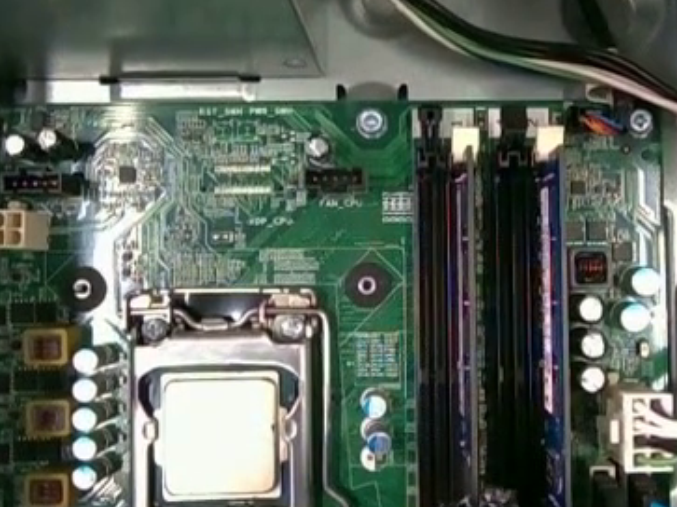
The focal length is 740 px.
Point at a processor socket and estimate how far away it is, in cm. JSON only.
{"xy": [219, 431], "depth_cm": 18.9}
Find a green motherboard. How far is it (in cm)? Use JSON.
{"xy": [263, 187], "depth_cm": 19.8}
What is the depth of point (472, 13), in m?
0.212
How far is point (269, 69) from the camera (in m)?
0.199
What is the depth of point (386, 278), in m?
0.197
